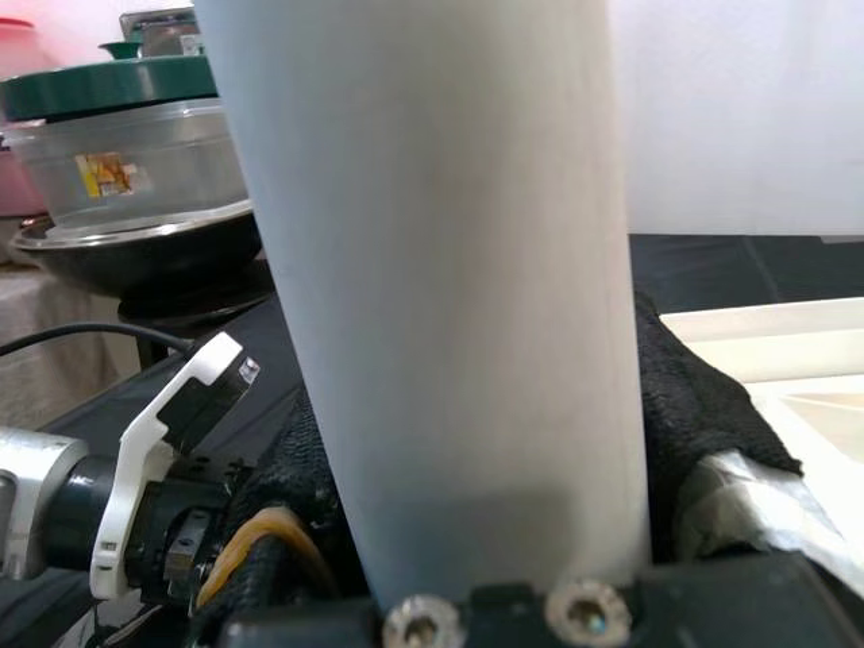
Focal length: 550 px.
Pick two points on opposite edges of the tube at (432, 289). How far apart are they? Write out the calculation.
Actual span ≈ 4.0 cm
Edges: (283, 304), (629, 270)
Apparent span = sqrt((629 - 283)^2 + (304 - 270)^2) = 348 px
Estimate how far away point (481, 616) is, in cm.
5.4
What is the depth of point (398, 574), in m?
0.061
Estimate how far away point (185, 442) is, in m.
0.221
